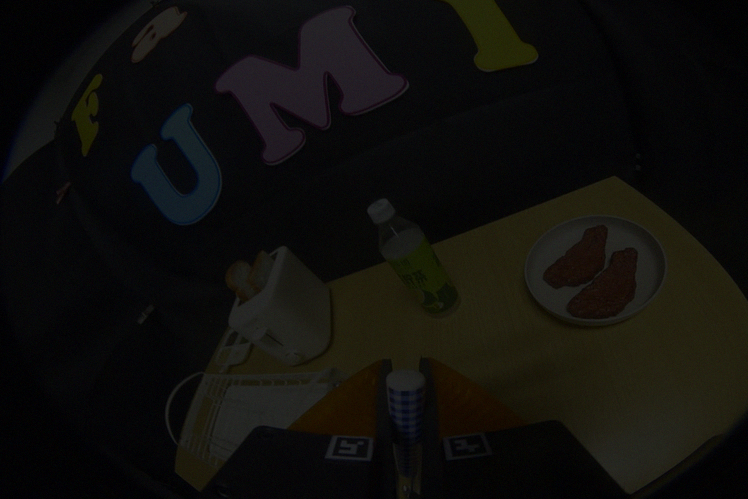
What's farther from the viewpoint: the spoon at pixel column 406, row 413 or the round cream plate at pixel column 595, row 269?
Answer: My answer is the round cream plate.
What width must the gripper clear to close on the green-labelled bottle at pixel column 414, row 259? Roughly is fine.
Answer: Approximately 2 inches.
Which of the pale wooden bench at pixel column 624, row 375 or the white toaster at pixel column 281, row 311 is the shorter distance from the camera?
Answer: The pale wooden bench, by the look of it.
